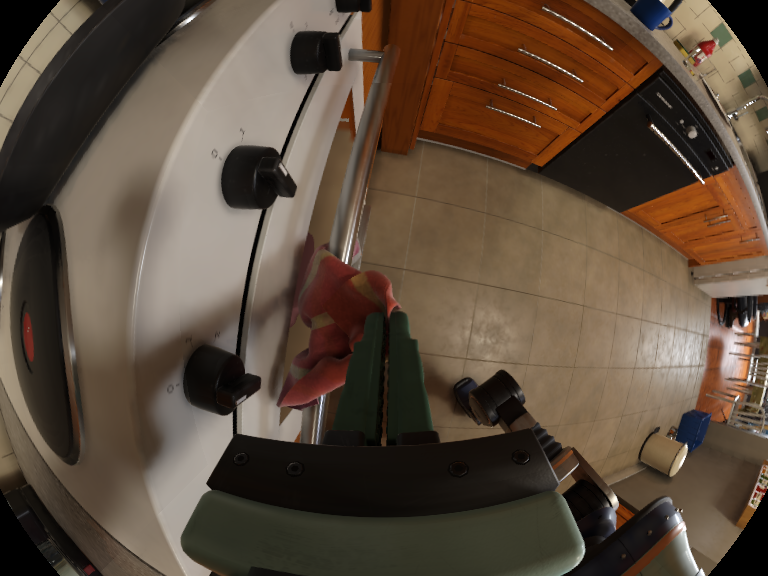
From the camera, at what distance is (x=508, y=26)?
343 mm

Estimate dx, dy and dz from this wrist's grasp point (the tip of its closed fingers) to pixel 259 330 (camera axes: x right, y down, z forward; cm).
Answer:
(-10.0, 1.0, 2.0)

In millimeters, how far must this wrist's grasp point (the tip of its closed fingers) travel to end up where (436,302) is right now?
847

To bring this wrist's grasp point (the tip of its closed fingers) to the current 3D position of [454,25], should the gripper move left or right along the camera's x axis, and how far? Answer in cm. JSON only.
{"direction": "right", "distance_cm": 16.9}

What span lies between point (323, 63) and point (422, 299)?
89.5 cm

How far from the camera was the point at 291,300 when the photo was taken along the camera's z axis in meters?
0.260

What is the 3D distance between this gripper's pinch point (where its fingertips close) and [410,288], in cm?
82.8

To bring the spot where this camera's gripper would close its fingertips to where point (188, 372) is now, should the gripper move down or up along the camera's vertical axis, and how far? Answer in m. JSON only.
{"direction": "down", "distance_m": 0.019}

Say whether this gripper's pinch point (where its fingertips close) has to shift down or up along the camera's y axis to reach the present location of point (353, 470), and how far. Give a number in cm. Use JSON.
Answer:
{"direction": "down", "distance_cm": 1.8}

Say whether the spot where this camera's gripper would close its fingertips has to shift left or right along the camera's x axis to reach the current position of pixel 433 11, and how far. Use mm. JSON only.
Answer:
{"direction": "right", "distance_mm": 107}

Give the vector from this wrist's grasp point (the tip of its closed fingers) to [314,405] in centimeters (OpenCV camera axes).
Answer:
(-6.0, 7.3, 2.8)

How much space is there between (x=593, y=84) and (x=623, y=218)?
3.609ft

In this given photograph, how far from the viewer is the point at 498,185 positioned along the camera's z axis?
3.392 ft

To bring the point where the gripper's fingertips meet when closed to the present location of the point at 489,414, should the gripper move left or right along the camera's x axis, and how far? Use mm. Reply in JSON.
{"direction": "right", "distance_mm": 238}

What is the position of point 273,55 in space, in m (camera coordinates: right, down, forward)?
(-0.070, -0.146, 0.107)

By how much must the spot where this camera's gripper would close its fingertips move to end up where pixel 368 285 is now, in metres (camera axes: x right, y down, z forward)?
(-0.013, -0.025, 0.006)

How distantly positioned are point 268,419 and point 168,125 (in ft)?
0.832

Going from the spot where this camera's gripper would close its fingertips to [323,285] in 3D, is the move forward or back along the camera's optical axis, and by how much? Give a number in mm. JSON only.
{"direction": "forward", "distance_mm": 32}

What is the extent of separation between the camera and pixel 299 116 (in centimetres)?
18.0

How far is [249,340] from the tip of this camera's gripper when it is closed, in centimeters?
10.1
